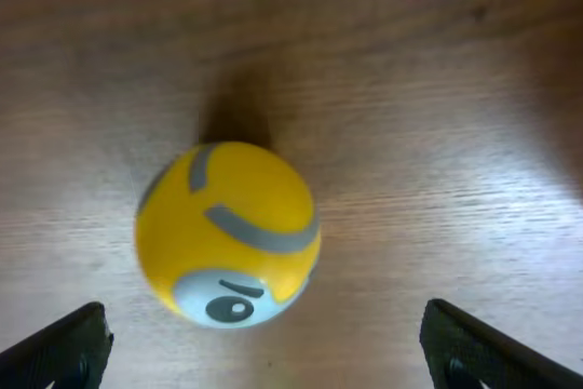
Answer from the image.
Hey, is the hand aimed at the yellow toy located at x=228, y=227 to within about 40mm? yes
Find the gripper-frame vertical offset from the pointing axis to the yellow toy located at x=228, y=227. up by 26mm
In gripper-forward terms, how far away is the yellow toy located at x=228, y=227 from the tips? about 6mm
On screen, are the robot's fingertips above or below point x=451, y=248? below
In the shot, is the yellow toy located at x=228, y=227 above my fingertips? yes
